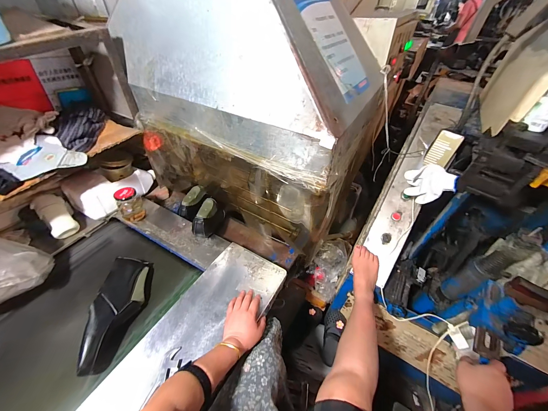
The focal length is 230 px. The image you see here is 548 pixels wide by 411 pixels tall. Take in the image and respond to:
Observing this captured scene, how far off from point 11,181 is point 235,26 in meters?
0.692

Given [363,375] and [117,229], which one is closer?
[363,375]

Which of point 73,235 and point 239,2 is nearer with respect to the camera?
point 239,2

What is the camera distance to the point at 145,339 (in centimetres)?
58.6

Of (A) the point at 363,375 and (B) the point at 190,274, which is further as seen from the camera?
(B) the point at 190,274

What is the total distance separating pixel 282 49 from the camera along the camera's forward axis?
50.6 centimetres

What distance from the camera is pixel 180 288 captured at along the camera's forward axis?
708 millimetres

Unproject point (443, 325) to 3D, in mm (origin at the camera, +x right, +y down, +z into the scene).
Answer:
(576, 409, 796)

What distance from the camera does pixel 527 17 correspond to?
0.589 metres

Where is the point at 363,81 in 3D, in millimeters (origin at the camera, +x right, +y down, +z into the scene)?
(263, -365, 689)

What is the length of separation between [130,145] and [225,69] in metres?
0.646

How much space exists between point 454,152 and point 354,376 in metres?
0.740

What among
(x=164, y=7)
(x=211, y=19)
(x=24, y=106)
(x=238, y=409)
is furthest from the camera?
(x=24, y=106)

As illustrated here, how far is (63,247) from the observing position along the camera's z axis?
31.65 inches

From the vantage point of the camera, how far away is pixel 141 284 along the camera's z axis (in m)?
0.684

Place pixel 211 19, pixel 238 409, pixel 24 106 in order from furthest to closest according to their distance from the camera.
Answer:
pixel 24 106 → pixel 211 19 → pixel 238 409

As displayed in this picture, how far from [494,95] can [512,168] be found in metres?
0.423

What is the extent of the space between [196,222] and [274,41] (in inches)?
22.59

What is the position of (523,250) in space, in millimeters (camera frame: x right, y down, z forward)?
(630, 113, 589)

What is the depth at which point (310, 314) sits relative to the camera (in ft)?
3.825

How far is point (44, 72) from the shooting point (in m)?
0.765

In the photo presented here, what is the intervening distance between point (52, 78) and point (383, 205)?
126.2 cm

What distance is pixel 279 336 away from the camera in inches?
27.24
